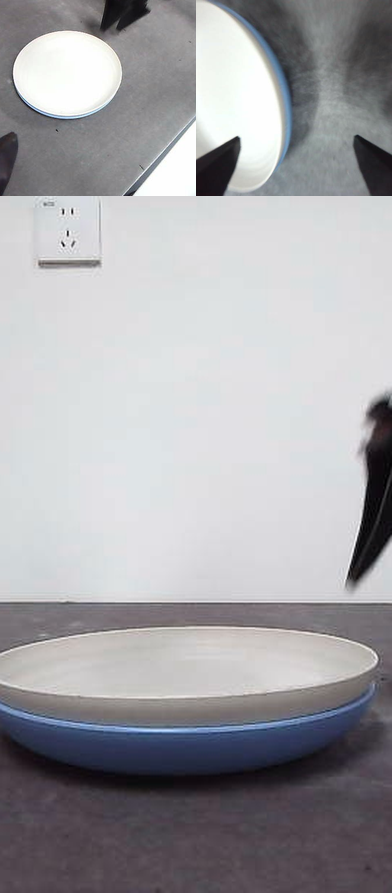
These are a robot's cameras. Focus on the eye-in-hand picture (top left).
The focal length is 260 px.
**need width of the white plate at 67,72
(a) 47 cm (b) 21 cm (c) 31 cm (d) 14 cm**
(b) 21 cm

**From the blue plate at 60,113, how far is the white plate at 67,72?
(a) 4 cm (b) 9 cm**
(b) 9 cm

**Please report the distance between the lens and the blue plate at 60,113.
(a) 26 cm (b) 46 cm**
(b) 46 cm

